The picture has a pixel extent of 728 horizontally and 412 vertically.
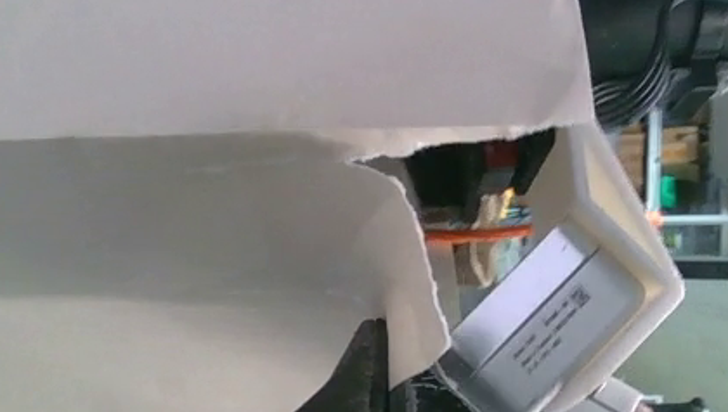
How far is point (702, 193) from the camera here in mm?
3760

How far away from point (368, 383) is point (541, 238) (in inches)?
2.52

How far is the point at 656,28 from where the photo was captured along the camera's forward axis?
166 millimetres

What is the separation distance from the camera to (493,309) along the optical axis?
14.2 centimetres

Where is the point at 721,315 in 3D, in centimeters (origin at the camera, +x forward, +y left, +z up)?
(395.2, -196.0, -60.2)

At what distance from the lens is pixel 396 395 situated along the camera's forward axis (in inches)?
4.00

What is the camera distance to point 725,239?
371.5 cm

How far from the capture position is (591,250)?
14.1 centimetres

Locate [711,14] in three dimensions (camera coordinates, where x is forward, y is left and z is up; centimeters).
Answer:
(16.4, -7.7, 4.3)

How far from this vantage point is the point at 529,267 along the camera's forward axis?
5.60 inches

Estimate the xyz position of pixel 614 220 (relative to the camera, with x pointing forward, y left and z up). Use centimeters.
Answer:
(13.6, -4.7, -0.3)

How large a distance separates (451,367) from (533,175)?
2.04 inches

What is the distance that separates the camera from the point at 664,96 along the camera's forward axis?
7.14 inches

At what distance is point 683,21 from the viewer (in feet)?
0.543
